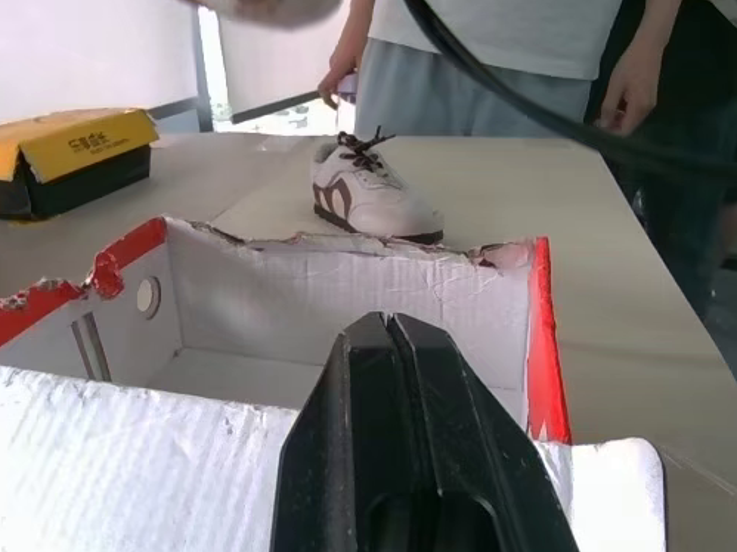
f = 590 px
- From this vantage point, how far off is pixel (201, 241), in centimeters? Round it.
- Approx. 28 cm.
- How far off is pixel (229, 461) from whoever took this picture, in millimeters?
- Approx. 126 mm.
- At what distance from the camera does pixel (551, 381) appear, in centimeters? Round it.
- Approx. 15 cm.
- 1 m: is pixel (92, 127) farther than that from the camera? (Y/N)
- N.
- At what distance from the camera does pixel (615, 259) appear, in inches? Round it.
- Approx. 17 in.
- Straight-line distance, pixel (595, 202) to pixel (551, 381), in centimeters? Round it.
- Approx. 44 cm.
